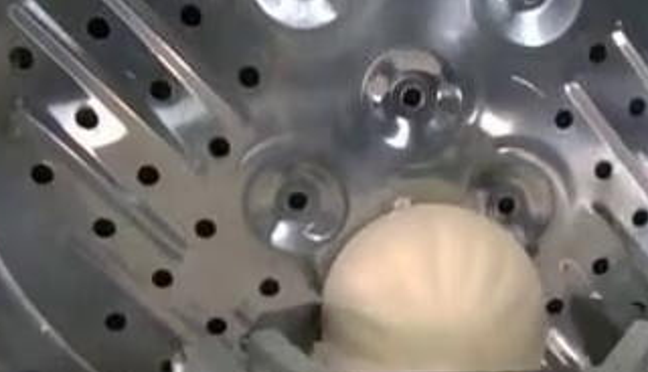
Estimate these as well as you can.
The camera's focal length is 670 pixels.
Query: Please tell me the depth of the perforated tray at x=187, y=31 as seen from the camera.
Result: Maybe 8.2 in.
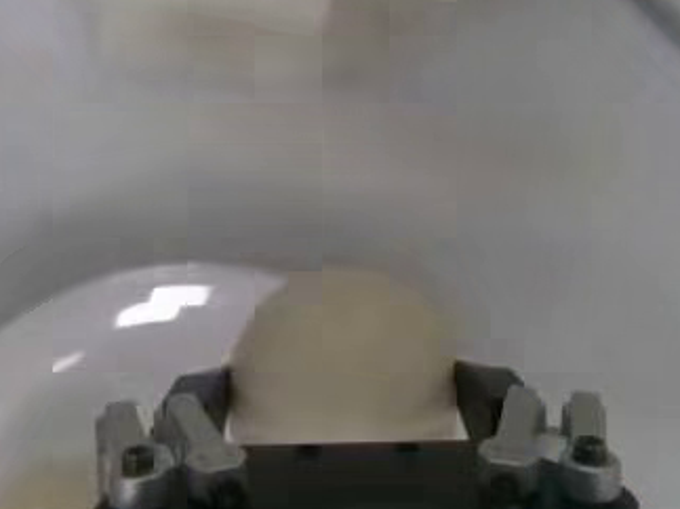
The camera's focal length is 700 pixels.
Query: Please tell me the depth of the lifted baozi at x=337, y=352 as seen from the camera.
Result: Maybe 9.1 in.
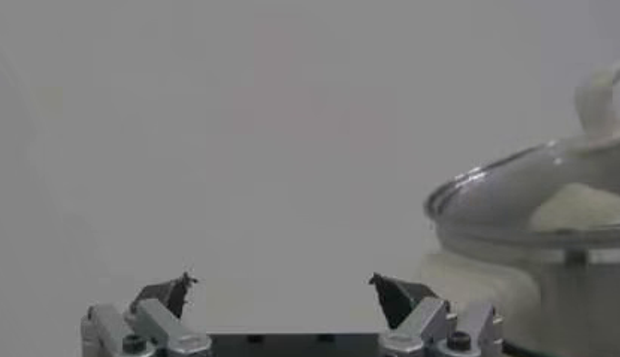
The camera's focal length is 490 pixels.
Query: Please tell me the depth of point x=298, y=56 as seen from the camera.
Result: Maybe 23.3 in.
